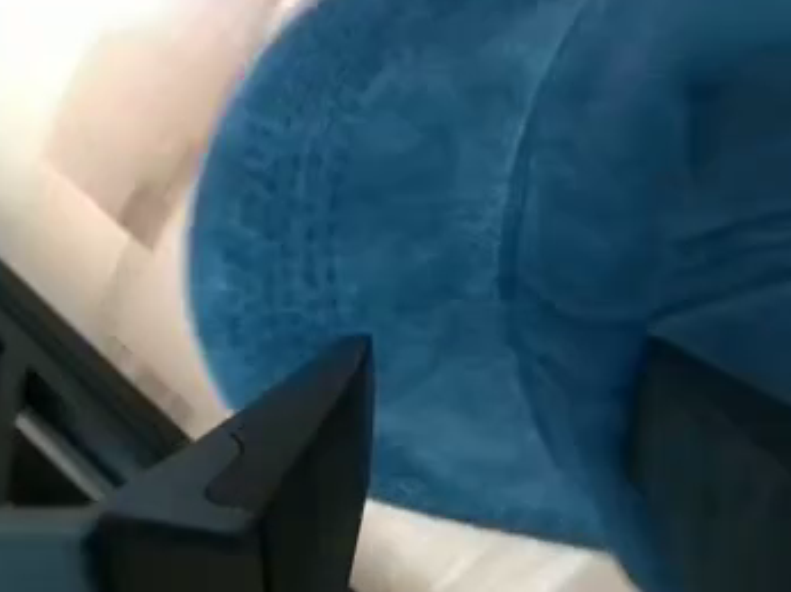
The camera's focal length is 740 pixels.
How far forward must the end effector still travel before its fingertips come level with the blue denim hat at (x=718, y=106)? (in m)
0.017

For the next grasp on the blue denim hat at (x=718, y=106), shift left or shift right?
right

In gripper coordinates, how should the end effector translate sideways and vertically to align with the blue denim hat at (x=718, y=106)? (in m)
right by 0.033 / up by 0.037

